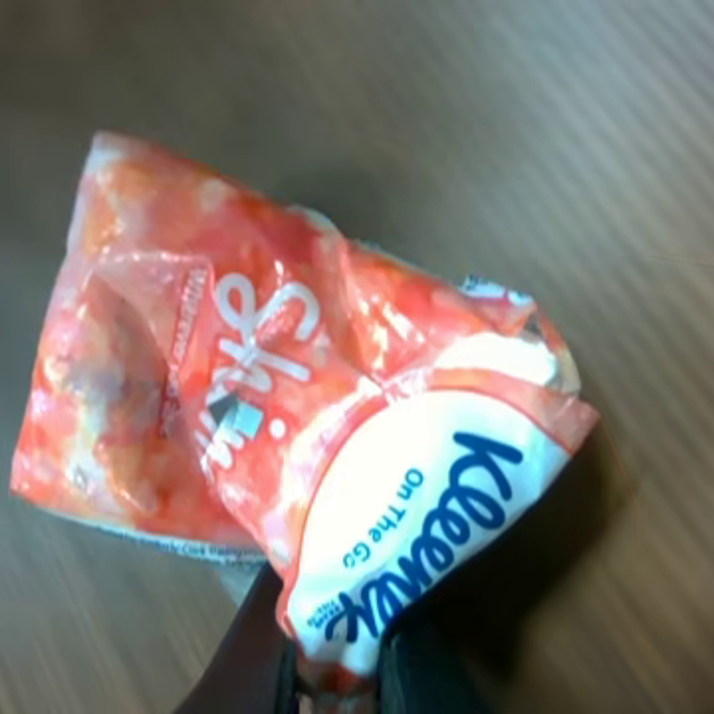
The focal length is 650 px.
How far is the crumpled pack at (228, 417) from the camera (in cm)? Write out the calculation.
Actual span ~ 6.3 cm
Edges: (40, 342), (506, 528)
Apparent span = sqrt((506 - 40)**2 + (528 - 342)**2) = 502 px
Depth = focal length * actual span / apparent span = 650 * 6.3 / 502 = 8.2 cm
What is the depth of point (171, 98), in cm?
12.6
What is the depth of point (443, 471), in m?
0.070
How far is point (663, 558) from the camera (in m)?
0.085
